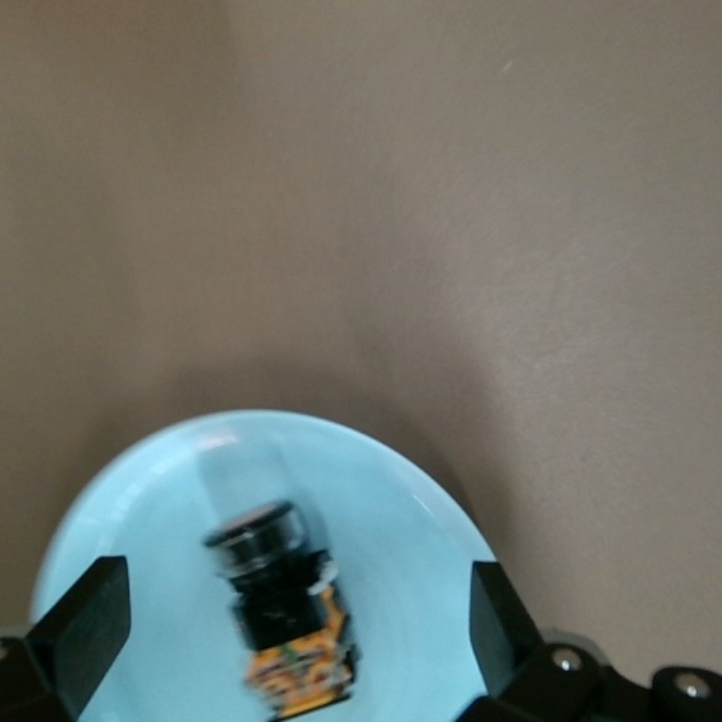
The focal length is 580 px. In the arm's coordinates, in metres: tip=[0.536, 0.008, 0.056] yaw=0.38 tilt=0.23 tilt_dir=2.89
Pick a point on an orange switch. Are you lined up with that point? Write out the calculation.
Orange switch: pixel (285, 617)
Spot straight below the gripper: (339, 526)
Offset right in the image ~ -0.014 m
Offset up in the image ~ -0.024 m
Image right, in the arm's axes = (cos(yaw), sin(yaw)) = (cos(0.38), sin(0.38)) = (0.929, 0.371)
Image up, in the arm's axes = (-sin(yaw), cos(yaw)) = (-0.371, 0.929)
Move = offset right * image right + offset up * image up = -0.014 * (0.929, 0.371) + (-0.024) * (-0.371, 0.929) = (-0.004, -0.027) m
Target = tip + move = (0.536, 0.008) + (-0.004, -0.027) = (0.532, -0.019) m
Length of the move = sqrt((-0.004)**2 + (-0.027)**2) = 0.027 m
Lined up (within 0.02 m)? 0.027 >= 0.02, so no
